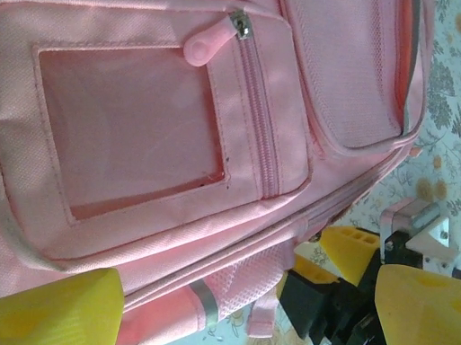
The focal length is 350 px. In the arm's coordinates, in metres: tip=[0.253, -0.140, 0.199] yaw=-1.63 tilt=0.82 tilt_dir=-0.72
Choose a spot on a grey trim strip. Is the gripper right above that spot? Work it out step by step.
Grey trim strip: pixel (208, 301)
Spot straight below the gripper: (156, 254)
Gap right in the picture: about 0.044 m
Gap up in the picture: about -0.033 m
Picture right, in the arm's axes = (cos(yaw), sin(yaw)) = (cos(-1.63), sin(-1.63)) = (-0.059, -0.998)
Picture up, in the arm's axes = (-sin(yaw), cos(yaw)) = (0.998, -0.059)
Move = gap right * picture right + gap up * picture up = 0.044 * (-0.059, -0.998) + (-0.033) * (0.998, -0.059) = (-0.036, -0.042) m
Goal = tip + move = (0.253, -0.140) + (-0.036, -0.042) = (0.217, -0.182) m
Distance to move = sqrt((-0.036)^2 + (-0.042)^2) = 0.055 m
Lined up (within 0.02 m)? 0.055 >= 0.02, so no
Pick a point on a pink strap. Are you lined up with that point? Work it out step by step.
Pink strap: pixel (262, 314)
Spot straight below the gripper: (156, 254)
Gap right in the picture: about 0.130 m
Gap up in the picture: about -0.070 m
Picture right, in the arm's axes = (cos(yaw), sin(yaw)) = (cos(-1.63), sin(-1.63)) = (-0.059, -0.998)
Picture up, in the arm's axes = (-sin(yaw), cos(yaw)) = (0.998, -0.059)
Move = gap right * picture right + gap up * picture up = 0.130 * (-0.059, -0.998) + (-0.070) * (0.998, -0.059) = (-0.078, -0.126) m
Goal = tip + move = (0.253, -0.140) + (-0.078, -0.126) = (0.175, -0.266) m
Distance to move = sqrt((-0.078)^2 + (-0.126)^2) = 0.148 m
Lined up (within 0.02 m)? 0.148 >= 0.02, so no
